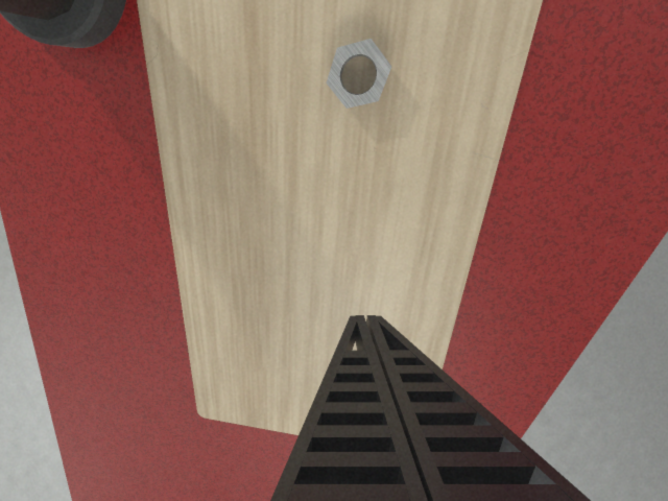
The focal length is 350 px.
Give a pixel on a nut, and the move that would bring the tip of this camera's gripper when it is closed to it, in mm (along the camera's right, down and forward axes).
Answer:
(337, 67), offset (-8, -127, 91)

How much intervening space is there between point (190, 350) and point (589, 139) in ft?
1.137

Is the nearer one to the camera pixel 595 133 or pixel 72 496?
pixel 595 133

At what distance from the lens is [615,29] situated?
0.202m

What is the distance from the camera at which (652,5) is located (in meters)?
0.197

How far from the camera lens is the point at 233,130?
23.3 cm

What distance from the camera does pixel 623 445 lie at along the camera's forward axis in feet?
4.160

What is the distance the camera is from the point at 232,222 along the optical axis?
0.262 meters

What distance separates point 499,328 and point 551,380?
0.067 metres

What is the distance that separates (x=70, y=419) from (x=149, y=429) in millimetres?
110

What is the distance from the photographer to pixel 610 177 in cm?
23.4

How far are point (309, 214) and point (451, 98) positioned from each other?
0.378ft

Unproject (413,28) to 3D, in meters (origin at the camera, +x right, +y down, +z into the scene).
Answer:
(0.043, -0.126, 0.203)

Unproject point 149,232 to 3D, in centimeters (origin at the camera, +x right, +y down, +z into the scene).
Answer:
(-15.6, -1.6, 27.5)

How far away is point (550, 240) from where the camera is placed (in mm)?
254

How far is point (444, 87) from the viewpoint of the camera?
0.215 metres
